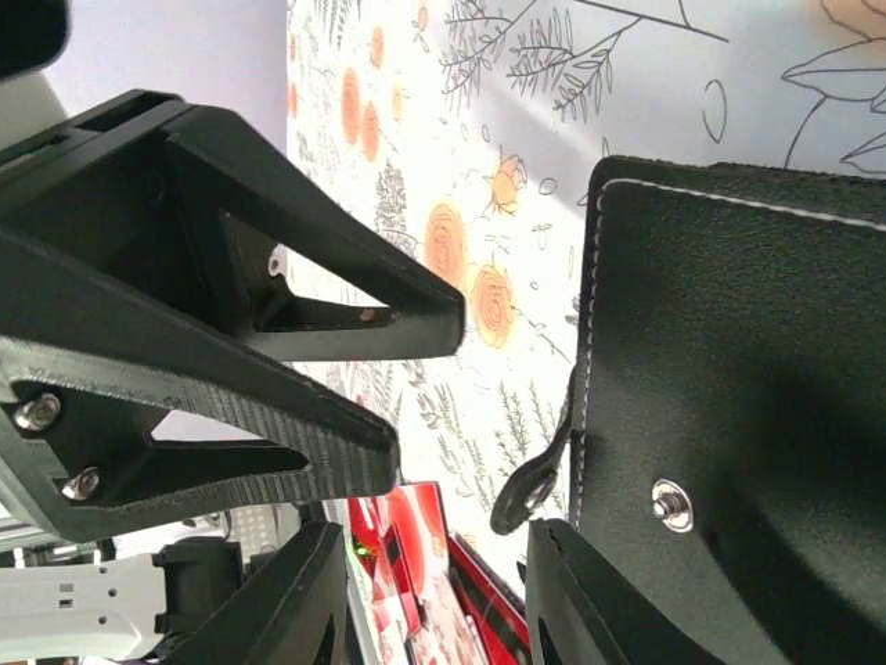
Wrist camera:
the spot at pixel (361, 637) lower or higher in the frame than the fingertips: lower
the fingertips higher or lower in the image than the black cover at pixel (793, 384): lower
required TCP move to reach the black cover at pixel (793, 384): 1.7 inches right / 1.4 inches up / 0.3 inches back
